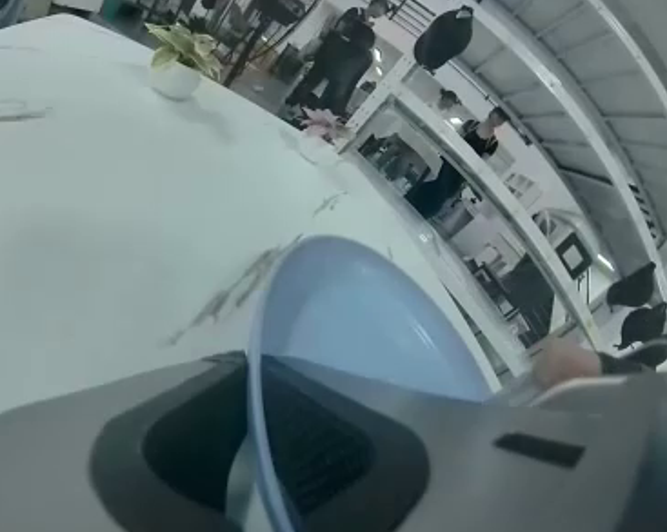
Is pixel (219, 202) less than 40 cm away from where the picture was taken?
yep
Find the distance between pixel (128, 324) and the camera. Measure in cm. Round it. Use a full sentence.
From where the picture was taken, pixel (128, 324) is about 9 cm away.
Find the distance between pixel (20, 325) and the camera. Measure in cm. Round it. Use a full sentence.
Looking through the camera, pixel (20, 325) is about 6 cm away.
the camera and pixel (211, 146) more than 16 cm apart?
yep
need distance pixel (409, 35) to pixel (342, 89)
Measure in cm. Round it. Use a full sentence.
Pixel (409, 35) and pixel (342, 89) sit about 314 cm from each other.
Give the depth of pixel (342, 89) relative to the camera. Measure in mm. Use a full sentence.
Seen from the camera, pixel (342, 89) lies at a depth of 1876 mm.
